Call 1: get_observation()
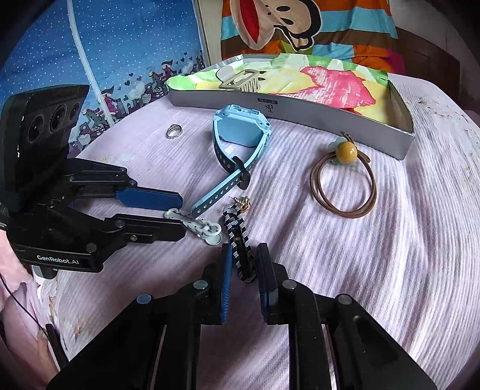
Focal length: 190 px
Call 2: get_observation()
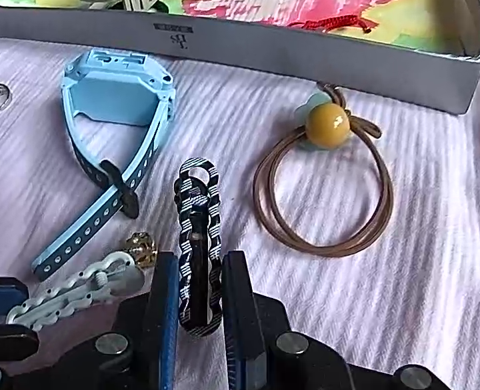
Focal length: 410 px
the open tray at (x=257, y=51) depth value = 20.0 cm
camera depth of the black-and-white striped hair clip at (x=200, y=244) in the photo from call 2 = 12.2 cm
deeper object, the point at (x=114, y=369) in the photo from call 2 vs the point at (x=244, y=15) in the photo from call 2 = the point at (x=244, y=15) in the photo from call 2
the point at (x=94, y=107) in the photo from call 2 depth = 18.8 cm
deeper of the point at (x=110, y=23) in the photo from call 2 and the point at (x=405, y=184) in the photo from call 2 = the point at (x=110, y=23) in the photo from call 2
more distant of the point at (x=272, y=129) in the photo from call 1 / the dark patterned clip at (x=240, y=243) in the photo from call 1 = the point at (x=272, y=129) in the photo from call 1
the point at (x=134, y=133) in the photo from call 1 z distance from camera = 21.1 cm
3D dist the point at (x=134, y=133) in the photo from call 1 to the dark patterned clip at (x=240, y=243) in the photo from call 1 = 21.2 cm
